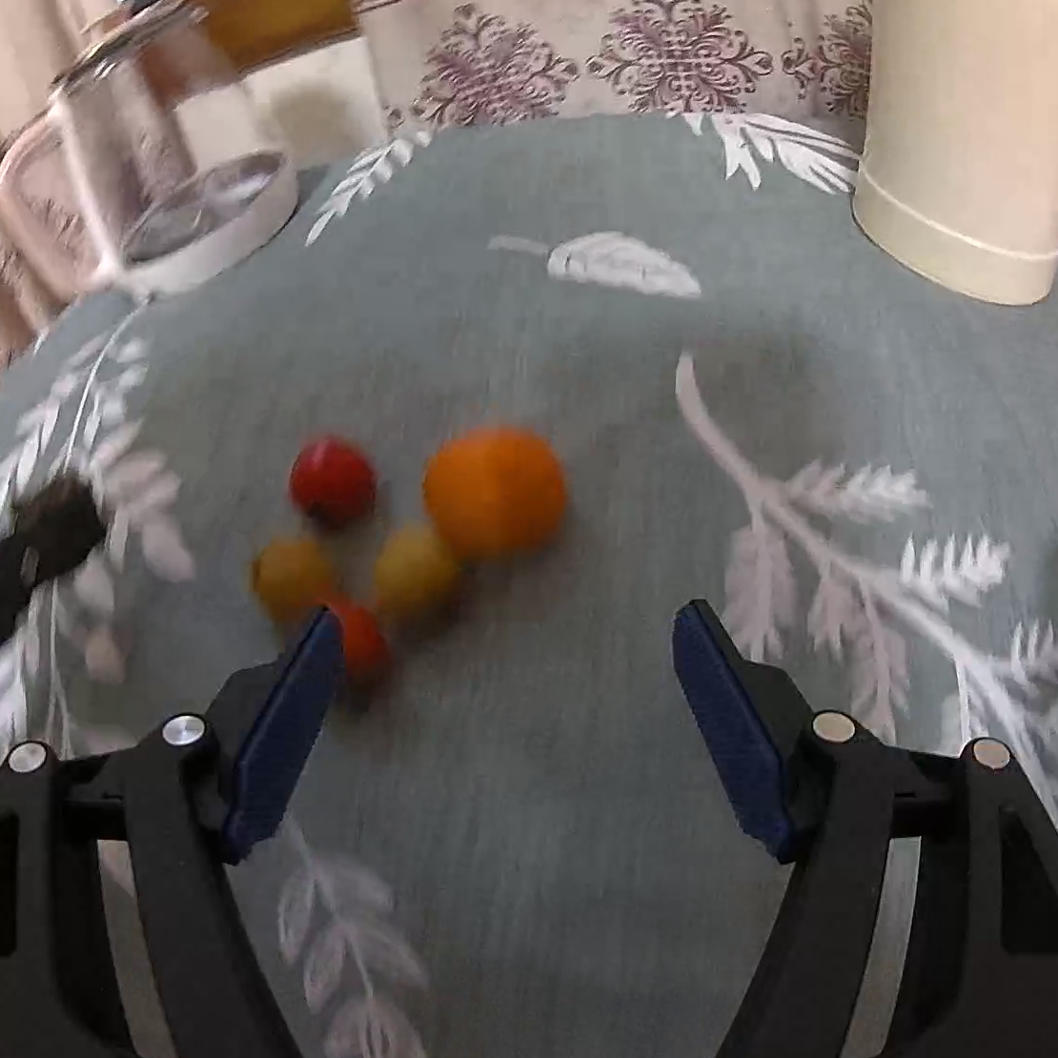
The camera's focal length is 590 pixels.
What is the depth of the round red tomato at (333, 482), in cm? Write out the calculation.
Real size ≈ 2.7 cm
Edges: (315, 520), (353, 444)
Size in the image = √((353 − 315)² + (520 − 444)²) = 85 px
Depth = focal length × real size / size in the image = 590 × 2.7 / 85 = 18.7 cm
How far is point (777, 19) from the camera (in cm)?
31.1
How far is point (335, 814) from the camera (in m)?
0.128
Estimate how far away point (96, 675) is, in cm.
16.6
